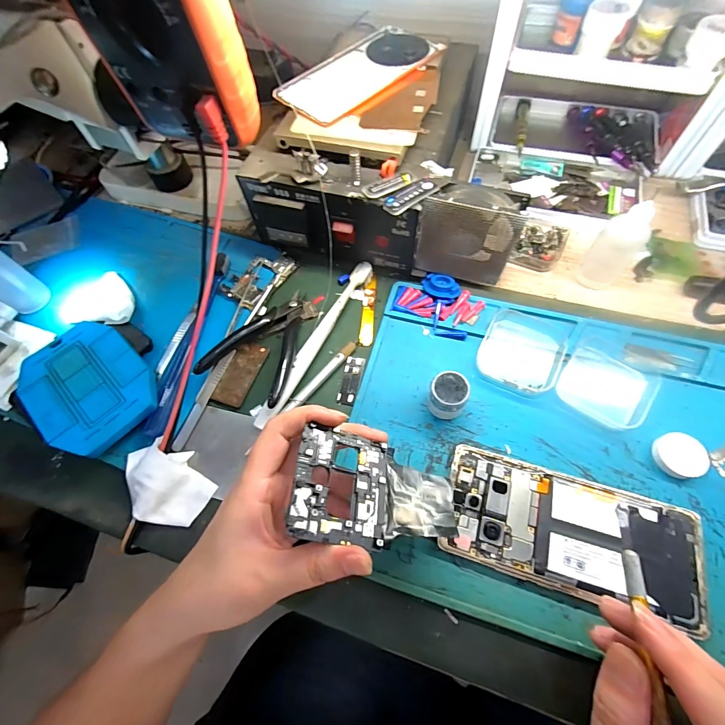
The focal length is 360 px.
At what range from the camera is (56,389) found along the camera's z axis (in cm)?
29.4

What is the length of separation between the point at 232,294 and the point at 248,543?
0.24 metres

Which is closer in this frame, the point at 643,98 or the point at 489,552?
the point at 489,552

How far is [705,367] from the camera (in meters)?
0.29

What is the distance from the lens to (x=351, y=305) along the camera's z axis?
0.35m

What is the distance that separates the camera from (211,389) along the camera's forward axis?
0.31 m

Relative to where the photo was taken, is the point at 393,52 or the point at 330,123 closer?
the point at 330,123

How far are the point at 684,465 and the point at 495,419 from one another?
0.13 m

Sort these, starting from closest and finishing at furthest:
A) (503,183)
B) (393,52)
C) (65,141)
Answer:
(393,52) < (503,183) < (65,141)

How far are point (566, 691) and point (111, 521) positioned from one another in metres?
0.33

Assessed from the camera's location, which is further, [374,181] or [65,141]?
[65,141]

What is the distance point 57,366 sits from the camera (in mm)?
303

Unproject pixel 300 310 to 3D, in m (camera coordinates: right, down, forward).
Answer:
(-0.059, -0.050, 0.341)

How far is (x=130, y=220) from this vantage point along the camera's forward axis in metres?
0.41

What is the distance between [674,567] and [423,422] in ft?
0.59

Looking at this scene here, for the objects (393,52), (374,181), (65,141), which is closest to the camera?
(374,181)

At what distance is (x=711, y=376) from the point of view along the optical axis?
0.29 m

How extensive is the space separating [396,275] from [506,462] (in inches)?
7.90

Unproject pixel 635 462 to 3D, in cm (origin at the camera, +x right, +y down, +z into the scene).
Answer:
(20.3, 7.4, 26.6)

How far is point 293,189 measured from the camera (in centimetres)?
30.3

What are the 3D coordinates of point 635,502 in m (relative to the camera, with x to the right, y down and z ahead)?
(0.188, 0.096, 0.246)

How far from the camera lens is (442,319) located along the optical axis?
0.33 meters

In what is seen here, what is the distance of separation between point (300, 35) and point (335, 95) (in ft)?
0.52
